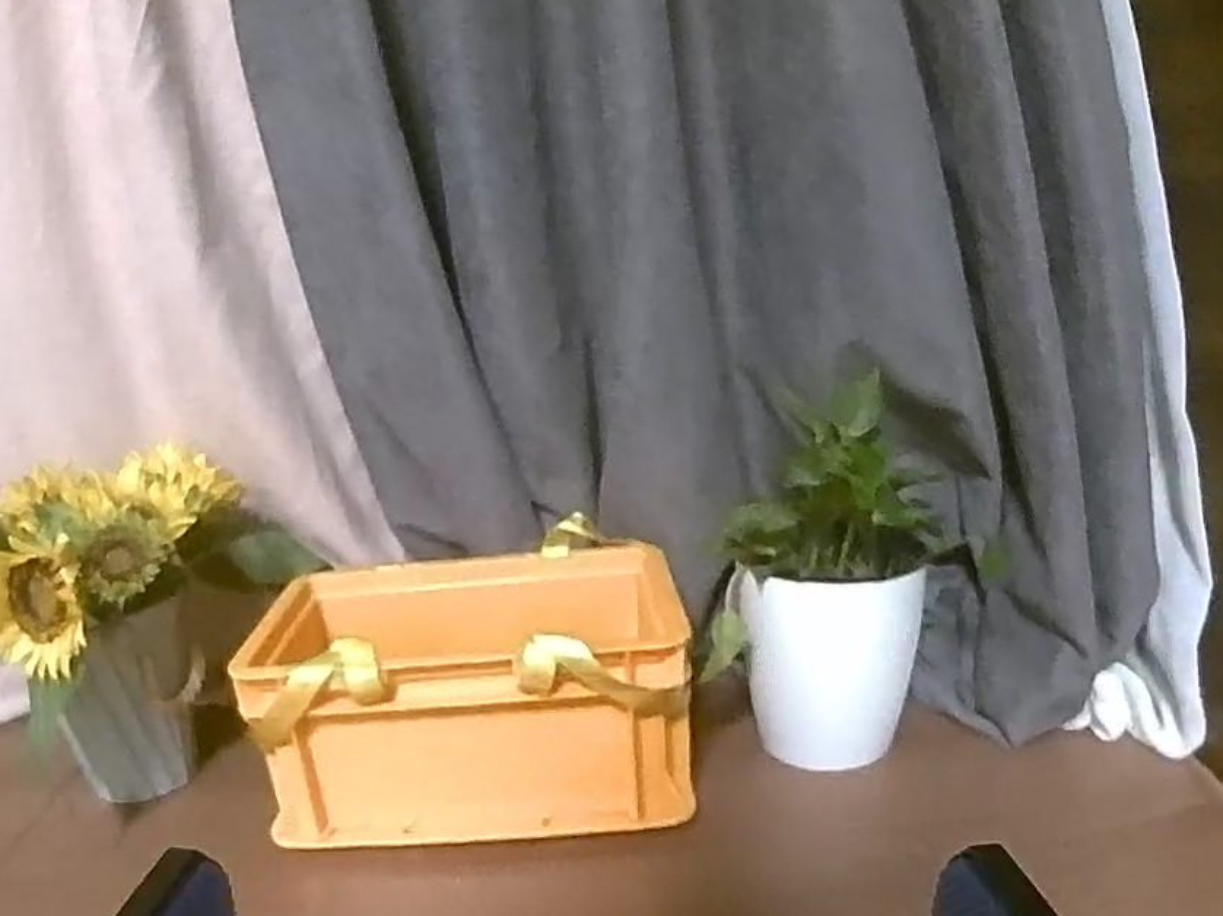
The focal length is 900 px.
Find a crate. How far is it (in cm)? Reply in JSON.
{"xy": [458, 699], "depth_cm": 54.4}
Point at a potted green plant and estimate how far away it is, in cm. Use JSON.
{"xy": [823, 607], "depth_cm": 57.6}
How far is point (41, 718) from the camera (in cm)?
53.2
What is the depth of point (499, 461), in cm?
72.5
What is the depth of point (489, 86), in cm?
59.4
